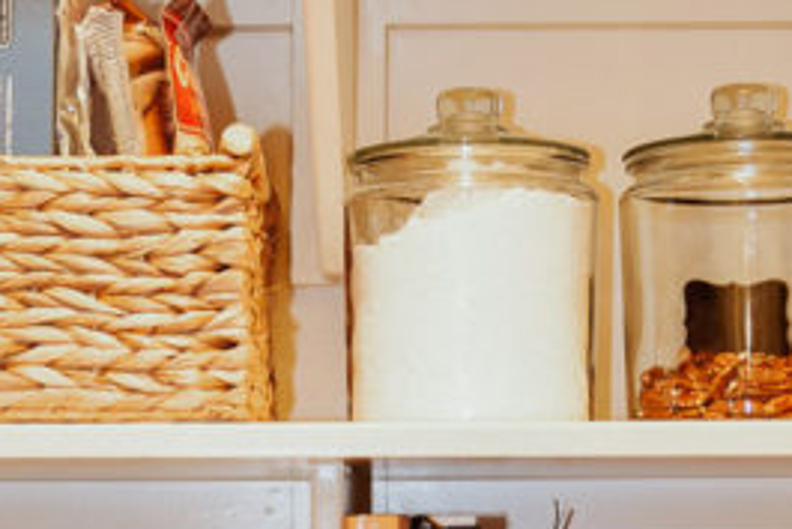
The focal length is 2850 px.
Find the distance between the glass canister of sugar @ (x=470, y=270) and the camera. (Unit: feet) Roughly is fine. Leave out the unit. 5
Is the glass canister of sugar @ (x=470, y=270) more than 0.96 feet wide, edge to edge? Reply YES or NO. NO
